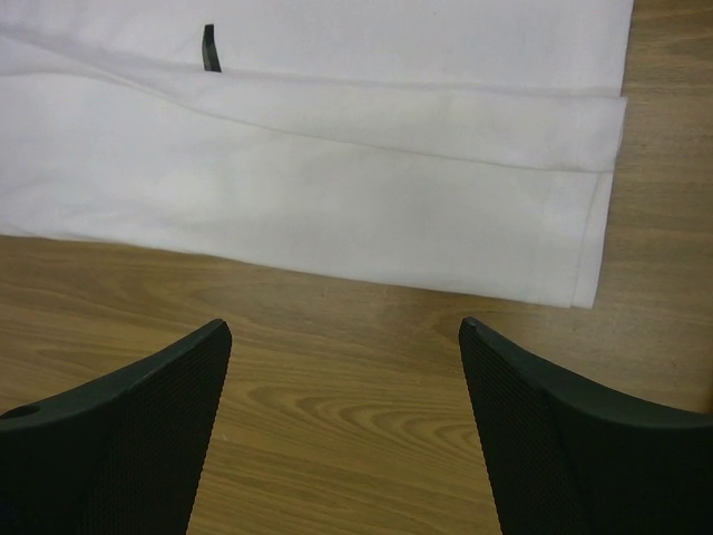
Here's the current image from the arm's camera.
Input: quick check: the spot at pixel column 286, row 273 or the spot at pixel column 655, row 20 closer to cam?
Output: The spot at pixel column 655, row 20
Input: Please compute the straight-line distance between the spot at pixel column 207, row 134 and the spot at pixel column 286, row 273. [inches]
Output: About 3.7 inches
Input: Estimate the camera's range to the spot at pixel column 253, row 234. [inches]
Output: About 10.3 inches
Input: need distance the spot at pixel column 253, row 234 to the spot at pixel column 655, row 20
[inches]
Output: About 8.7 inches
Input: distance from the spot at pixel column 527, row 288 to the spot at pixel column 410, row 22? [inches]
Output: About 5.7 inches
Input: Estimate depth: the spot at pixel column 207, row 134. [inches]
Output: About 10.0 inches
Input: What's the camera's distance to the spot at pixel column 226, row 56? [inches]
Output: About 9.4 inches
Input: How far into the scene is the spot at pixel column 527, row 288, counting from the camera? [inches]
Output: About 8.9 inches
